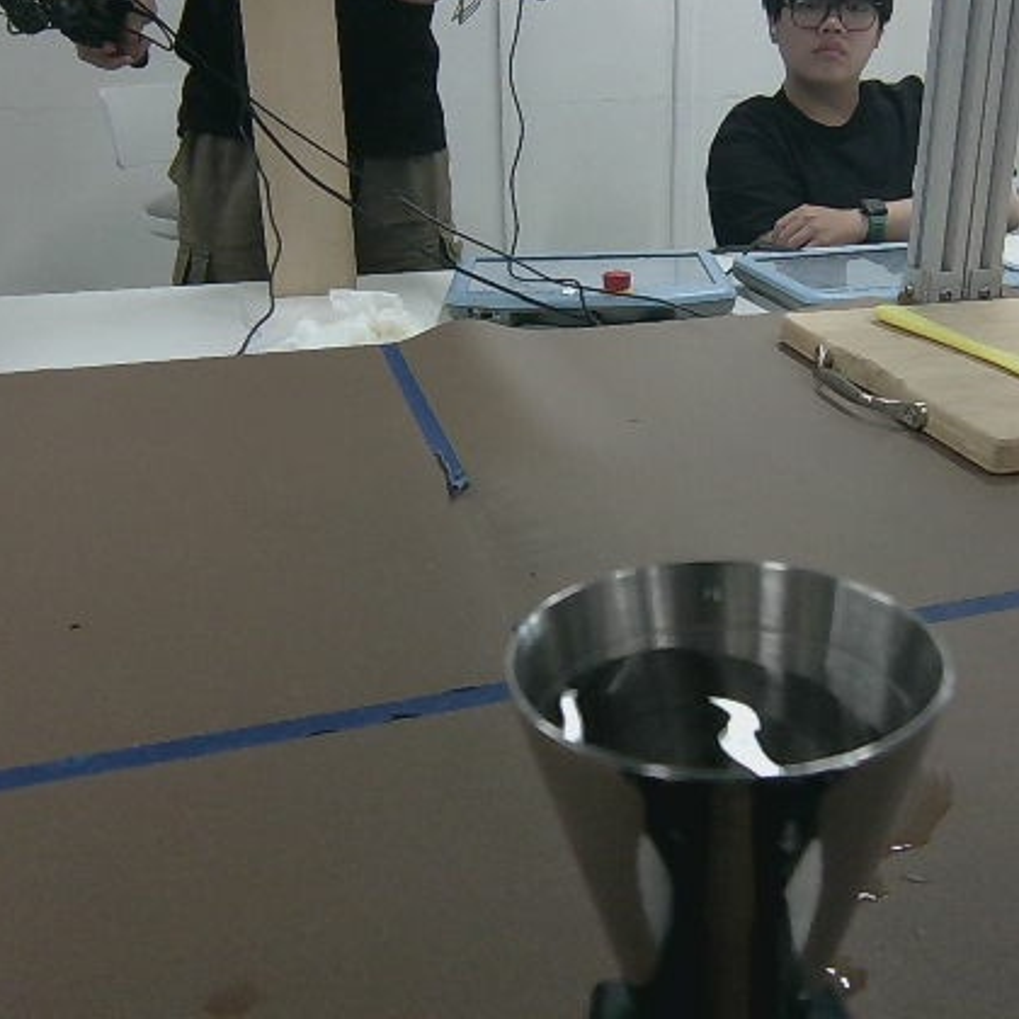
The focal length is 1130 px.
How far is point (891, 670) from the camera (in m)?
0.166
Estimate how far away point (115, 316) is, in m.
1.165
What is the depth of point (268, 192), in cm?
120.2
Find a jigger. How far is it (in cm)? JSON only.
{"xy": [729, 716], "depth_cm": 17.4}
